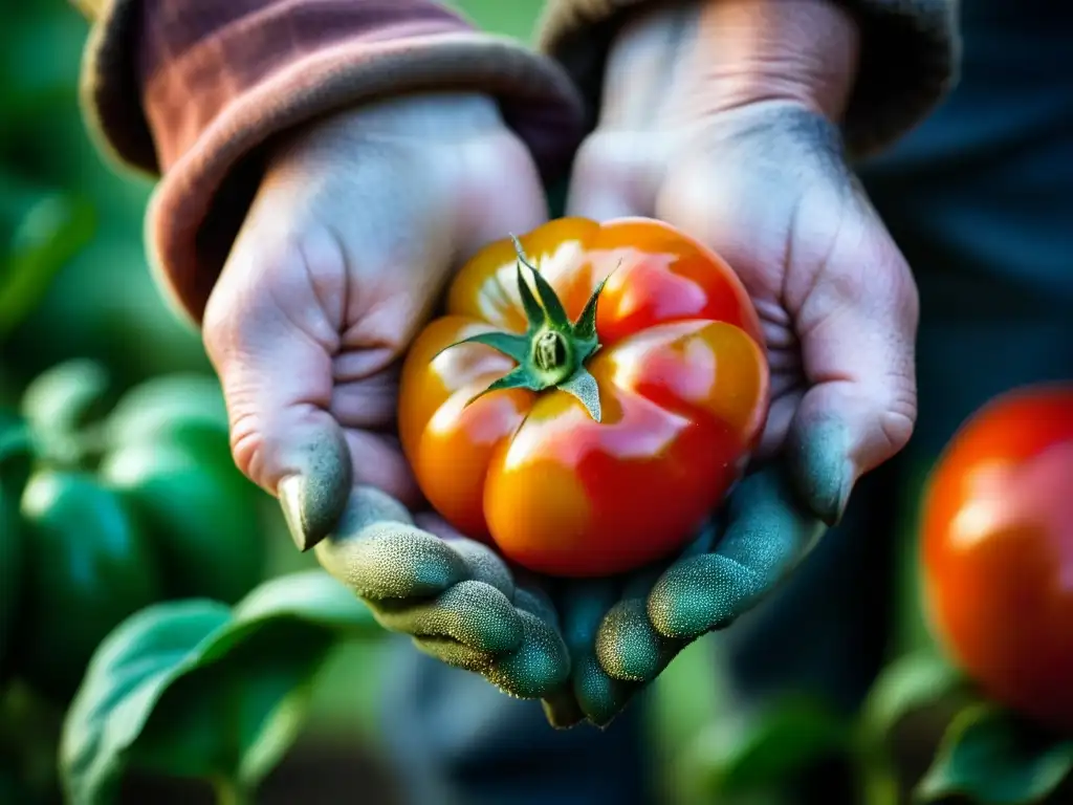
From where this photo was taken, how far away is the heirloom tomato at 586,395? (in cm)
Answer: Around 41.5 cm
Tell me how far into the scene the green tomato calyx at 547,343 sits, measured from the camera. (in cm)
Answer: Around 42.4 cm
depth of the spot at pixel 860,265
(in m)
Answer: Around 0.449 m
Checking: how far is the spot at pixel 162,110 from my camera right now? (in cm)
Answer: Around 49.7 cm
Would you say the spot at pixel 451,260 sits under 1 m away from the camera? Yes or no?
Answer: Yes
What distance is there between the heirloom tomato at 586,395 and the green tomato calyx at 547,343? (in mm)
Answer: Around 17 mm
